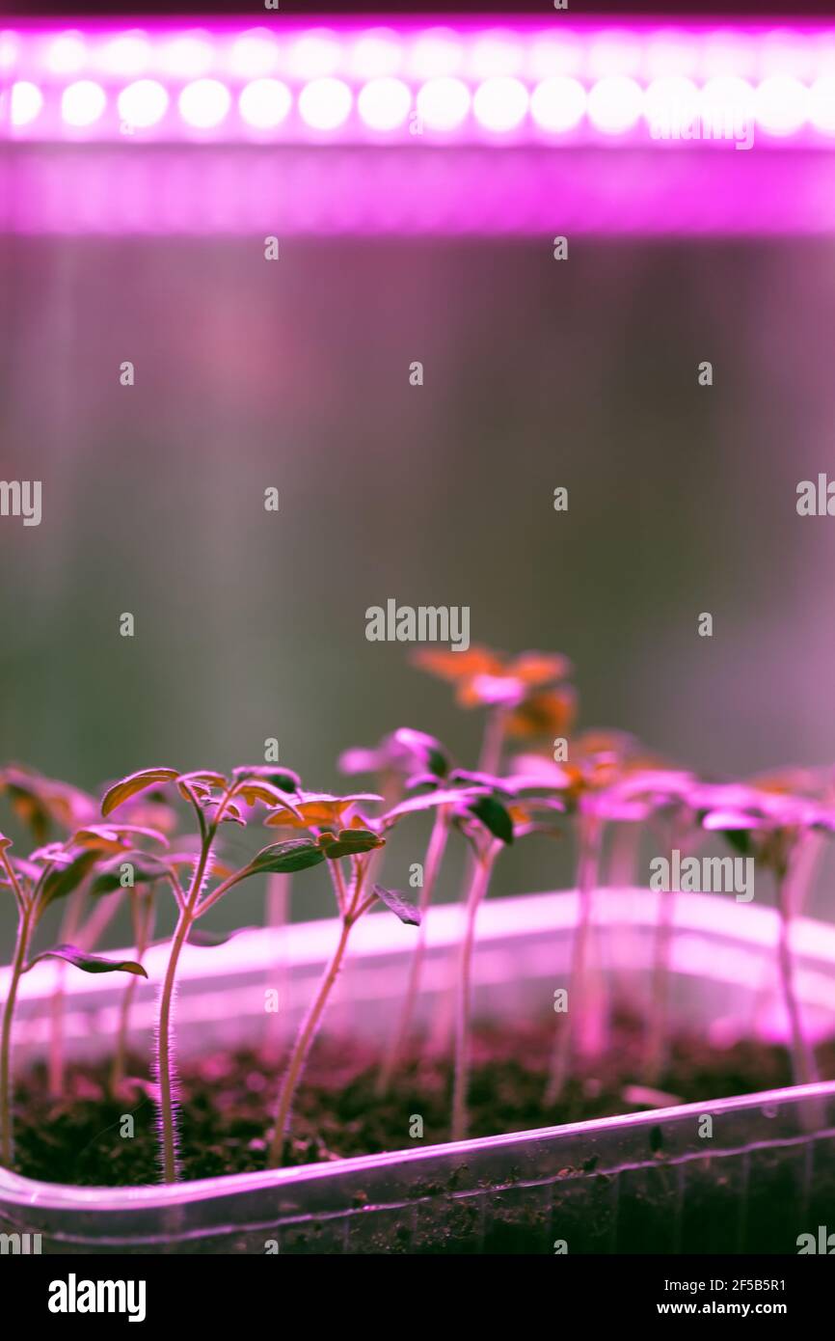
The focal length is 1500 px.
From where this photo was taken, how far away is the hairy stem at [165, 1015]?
about 10.4 inches
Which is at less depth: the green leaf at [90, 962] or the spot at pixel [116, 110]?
the green leaf at [90, 962]
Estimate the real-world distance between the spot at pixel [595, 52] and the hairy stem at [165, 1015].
about 8.7 inches
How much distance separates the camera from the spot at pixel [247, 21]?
about 12.2 inches
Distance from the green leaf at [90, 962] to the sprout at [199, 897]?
about 0.9 inches
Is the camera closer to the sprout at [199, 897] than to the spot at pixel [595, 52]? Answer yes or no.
yes
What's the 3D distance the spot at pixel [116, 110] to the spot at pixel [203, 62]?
about 0.9 inches
